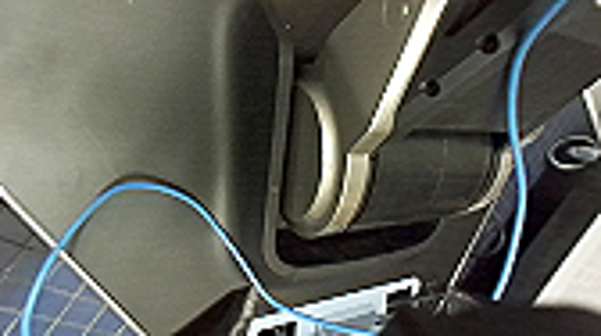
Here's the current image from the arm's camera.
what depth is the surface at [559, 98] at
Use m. 0.197 meters.
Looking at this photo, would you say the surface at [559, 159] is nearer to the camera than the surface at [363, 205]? Nope.
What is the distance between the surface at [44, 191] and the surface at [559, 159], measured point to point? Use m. 1.366 meters.
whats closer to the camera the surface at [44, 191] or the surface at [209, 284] The surface at [44, 191].
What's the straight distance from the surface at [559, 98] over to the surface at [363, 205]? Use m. 0.138 meters.
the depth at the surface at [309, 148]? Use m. 0.214 meters.
